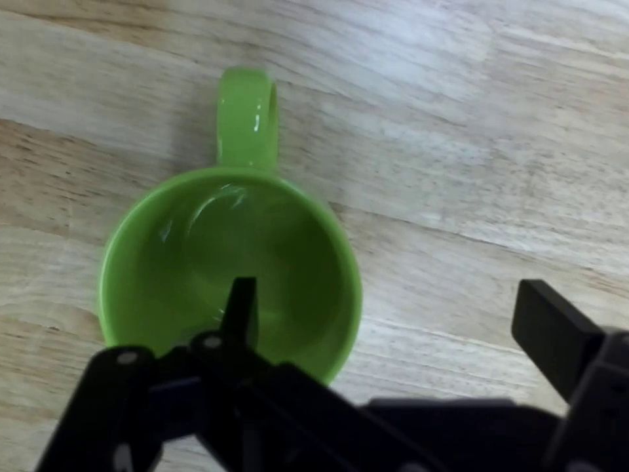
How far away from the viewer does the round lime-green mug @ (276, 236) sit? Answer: 23.8 cm, roughly.
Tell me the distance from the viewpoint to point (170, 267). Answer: 22.1 cm.
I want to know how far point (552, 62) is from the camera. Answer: About 23.3 cm from the camera.
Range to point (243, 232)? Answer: Point (243, 232) sits about 23.8 cm away.
